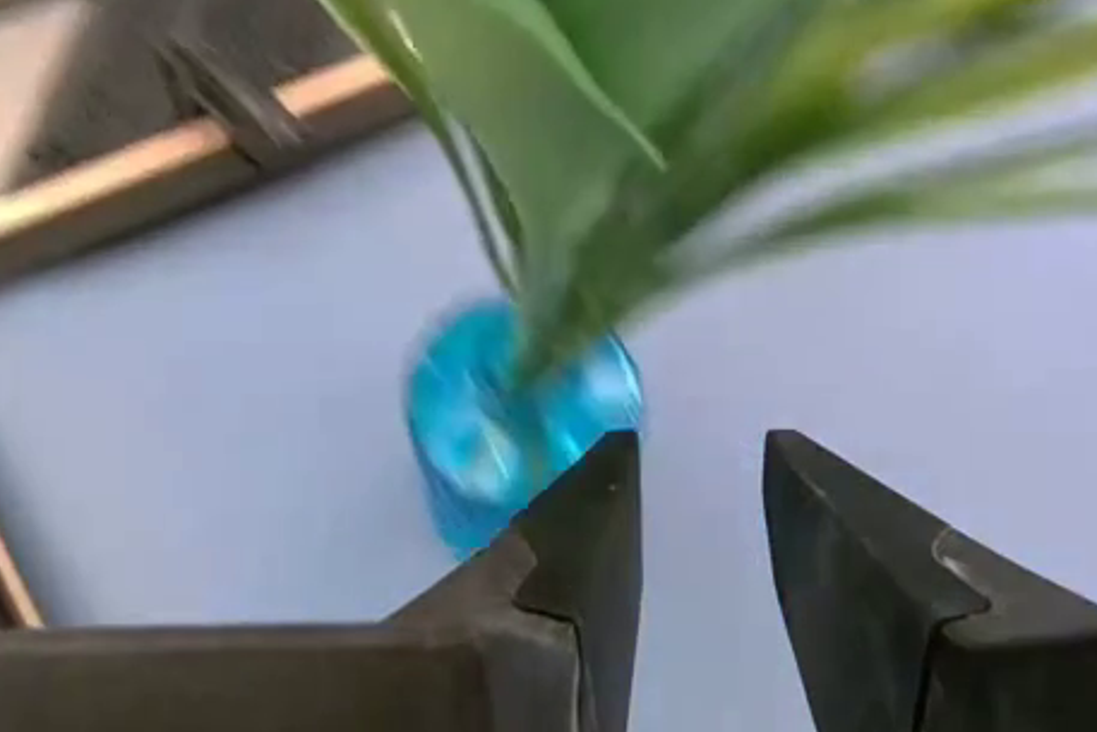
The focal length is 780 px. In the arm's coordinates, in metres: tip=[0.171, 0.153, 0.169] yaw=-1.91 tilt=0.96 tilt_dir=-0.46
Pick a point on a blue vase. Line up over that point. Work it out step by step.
Blue vase: at (486, 409)
Where the gripper would land: (573, 691)
Gap right in the picture ≈ -0.034 m
Gap up in the picture ≈ 0.053 m
Picture right, in the arm's axes = (cos(yaw), sin(yaw)) = (cos(-1.91), sin(-1.91)) = (-0.333, -0.943)
Picture up, in the arm's axes = (-sin(yaw), cos(yaw)) = (0.943, -0.333)
Move = gap right × picture right + gap up × picture up = -0.034 × (-0.333, -0.943) + 0.053 × (0.943, -0.333) = (0.061, 0.014) m
Target = tip + move = (0.171, 0.153) + (0.061, 0.014) = (0.232, 0.167) m
Length of the move = √(0.061² + 0.014²) = 0.063 m
Lined up before the move (within 0.02 m)? 0.063 ≥ 0.02, so no
